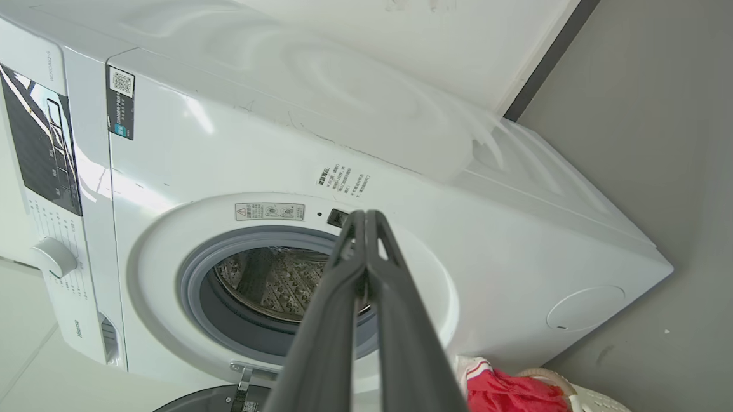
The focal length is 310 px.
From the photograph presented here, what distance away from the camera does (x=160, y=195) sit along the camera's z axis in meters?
0.335

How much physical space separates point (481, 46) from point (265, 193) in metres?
0.720

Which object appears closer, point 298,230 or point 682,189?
point 298,230

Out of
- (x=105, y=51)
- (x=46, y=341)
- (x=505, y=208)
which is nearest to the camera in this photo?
(x=105, y=51)

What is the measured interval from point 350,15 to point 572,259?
2.339ft

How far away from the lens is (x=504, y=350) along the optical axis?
1.742 ft

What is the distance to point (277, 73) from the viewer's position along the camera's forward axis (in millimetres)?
383

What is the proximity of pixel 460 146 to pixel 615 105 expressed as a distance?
415mm

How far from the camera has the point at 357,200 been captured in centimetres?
34.0

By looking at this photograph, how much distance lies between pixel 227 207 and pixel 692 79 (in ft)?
2.430

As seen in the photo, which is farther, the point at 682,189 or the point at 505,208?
the point at 682,189

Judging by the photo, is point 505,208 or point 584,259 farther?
point 584,259

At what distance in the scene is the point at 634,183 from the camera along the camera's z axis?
0.545 m

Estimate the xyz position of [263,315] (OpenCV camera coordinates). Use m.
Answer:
(-0.208, 0.221, 0.637)

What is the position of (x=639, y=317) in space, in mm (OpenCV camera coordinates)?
(418, 171, 476)

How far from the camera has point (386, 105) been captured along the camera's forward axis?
1.558 feet

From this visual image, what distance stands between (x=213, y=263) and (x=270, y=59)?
0.932ft

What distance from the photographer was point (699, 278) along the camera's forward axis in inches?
16.50

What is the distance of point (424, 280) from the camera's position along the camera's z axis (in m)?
0.453

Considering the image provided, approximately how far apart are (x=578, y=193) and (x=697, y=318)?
228 millimetres

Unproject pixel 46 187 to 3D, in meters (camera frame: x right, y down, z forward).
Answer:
(-0.366, -0.021, 0.342)

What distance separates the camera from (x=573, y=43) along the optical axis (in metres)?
0.783

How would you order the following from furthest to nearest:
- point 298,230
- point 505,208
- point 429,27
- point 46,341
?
point 46,341, point 429,27, point 298,230, point 505,208
